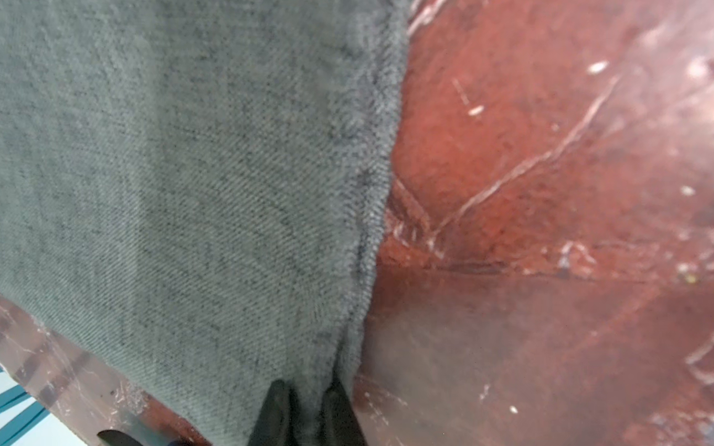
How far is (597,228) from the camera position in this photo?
0.246 ft

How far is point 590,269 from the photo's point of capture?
0.079 m

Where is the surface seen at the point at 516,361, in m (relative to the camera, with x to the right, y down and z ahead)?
(0.036, 0.029, 0.096)

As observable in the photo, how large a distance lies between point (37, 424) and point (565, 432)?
41.9 cm

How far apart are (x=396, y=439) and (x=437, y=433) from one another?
0.015 m

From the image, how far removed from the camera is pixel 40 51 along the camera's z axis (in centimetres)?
8.0

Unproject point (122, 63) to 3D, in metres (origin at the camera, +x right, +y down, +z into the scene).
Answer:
(-0.053, -0.034, 0.075)

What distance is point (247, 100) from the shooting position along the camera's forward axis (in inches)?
2.93

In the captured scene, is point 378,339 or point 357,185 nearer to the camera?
point 357,185

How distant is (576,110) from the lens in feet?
0.216

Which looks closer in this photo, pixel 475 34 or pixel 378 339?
pixel 475 34

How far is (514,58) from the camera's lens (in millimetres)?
64

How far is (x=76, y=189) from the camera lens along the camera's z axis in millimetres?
101

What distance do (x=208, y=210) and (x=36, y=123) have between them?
0.060m

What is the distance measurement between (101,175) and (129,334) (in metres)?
0.059

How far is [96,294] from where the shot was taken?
12.3cm

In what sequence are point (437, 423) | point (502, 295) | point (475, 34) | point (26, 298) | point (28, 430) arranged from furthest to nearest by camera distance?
point (28, 430) → point (26, 298) → point (437, 423) → point (502, 295) → point (475, 34)
